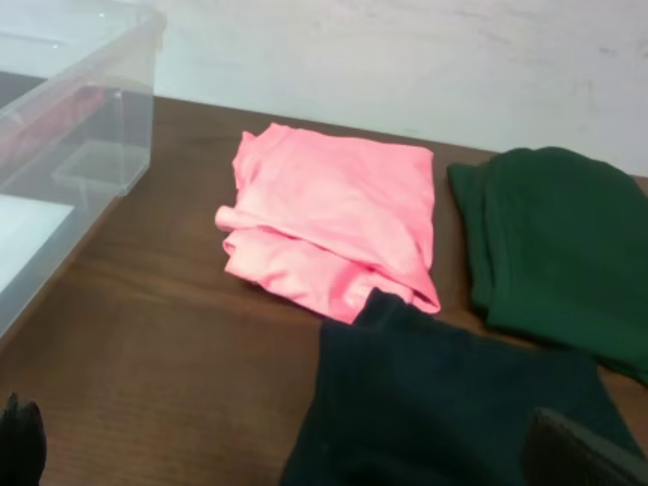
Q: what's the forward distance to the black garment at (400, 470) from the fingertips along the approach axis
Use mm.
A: 92 millimetres.
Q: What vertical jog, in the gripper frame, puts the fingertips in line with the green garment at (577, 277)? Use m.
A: 0.076 metres down.
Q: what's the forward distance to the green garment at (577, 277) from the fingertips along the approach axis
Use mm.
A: 235 millimetres.
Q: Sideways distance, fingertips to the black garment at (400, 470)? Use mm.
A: 54 millimetres right.
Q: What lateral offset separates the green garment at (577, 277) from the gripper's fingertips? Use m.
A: 0.206 metres right.
